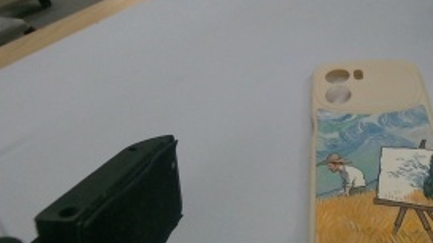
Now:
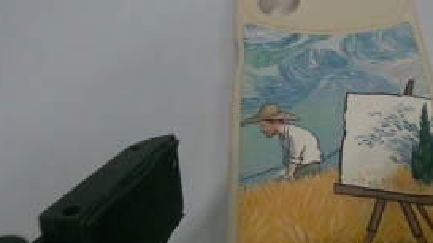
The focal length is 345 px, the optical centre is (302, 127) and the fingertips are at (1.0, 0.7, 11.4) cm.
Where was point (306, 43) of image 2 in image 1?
[356, 119]
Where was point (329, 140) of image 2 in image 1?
[370, 174]
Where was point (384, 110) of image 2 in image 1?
[406, 157]
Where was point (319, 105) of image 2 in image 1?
[364, 154]
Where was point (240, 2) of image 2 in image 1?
[314, 96]
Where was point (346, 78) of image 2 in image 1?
[381, 138]
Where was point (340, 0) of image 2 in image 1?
[377, 93]
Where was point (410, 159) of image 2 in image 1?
[422, 185]
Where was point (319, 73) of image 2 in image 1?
[364, 136]
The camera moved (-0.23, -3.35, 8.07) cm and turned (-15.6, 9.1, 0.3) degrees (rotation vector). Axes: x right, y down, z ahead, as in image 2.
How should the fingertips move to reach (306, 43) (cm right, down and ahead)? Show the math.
Match in image 1: (356, 119)
Lens distortion: small
With the camera's turn undone = (356, 119) rotated by (15.6, -9.1, -0.3) degrees = (301, 22)
Parallax in y = 22 - 43 = -21 px
Pixels from centre = 22 - 127 = -105 px
Depth = (focal length · move down - pixels from centre · move ahead) / parallax = (345 · (-3.35) - (-105) · 8.07) / (-21) = (-1155.75 - (-847.35)) / (-21) = -308.4 / (-21) = 14.7 cm
Right of the camera = (x - centre x) · depth / focal length = (306 - 302) · 14.7 / 345 = 0.2 cm
Down from the camera = (y - centre y) · depth / focal length = (43 - 127) · 14.7 / 345 = -3.6 cm
From the fingertips = (right, down, depth) - fingertips = (0.2, -3.6, 14.7) - (1.0, 0.7, 11.4) = (-0.8, -4.3, 3.3) cm
If I closed now, would that point be between the fingertips? no
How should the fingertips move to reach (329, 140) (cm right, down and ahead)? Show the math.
Match in image 1: (370, 174)
Lens distortion: small
With the camera's turn undone = (370, 174) rotated by (15.6, -9.1, -0.3) degrees = (314, 79)
Parallax in y = 79 - 140 = -61 px
Pixels from centre = 79 - 127 = -48 px
Depth = (focal length · move down - pixels from centre · move ahead) / parallax = (345 · (-3.35) - (-48) · 8.07) / (-61) = (-1155.75 - (-387.36)) / (-61) = -768.39 / (-61) = 12.6 cm
Right of the camera = (x - centre x) · depth / focal length = (329 - 302) · 12.6 / 345 = 1.0 cm
Down from the camera = (y - centre y) · depth / focal length = (140 - 127) · 12.6 / 345 = 0.5 cm
From the fingertips = (right, down, depth) - fingertips = (1.0, 0.5, 12.6) - (1.0, 0.7, 11.4) = (0.0, -0.2, 1.2) cm
If I closed now, would that point be between the fingertips? maybe
